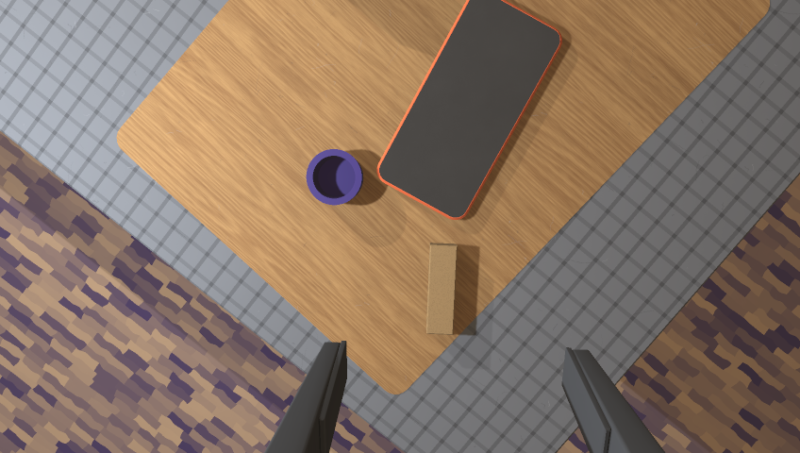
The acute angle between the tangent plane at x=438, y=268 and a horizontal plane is 0 deg.
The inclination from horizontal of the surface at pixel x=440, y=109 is 0 deg.
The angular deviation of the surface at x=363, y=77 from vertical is 90 deg.
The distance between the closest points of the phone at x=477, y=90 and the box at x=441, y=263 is 0.7 inches.
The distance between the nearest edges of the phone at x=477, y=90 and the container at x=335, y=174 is 0.4 inches.
